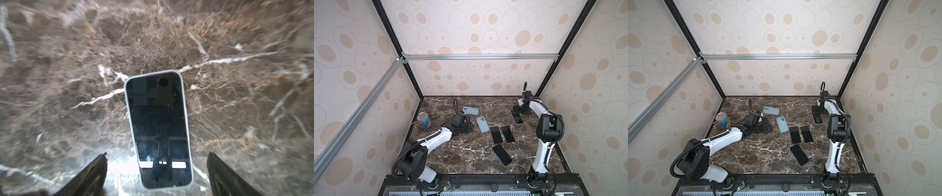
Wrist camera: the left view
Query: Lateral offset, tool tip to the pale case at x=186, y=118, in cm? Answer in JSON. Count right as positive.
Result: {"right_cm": 3.9}
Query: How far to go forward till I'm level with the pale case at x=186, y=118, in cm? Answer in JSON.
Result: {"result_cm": 5.2}
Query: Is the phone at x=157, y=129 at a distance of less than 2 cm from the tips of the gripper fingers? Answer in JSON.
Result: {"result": false}
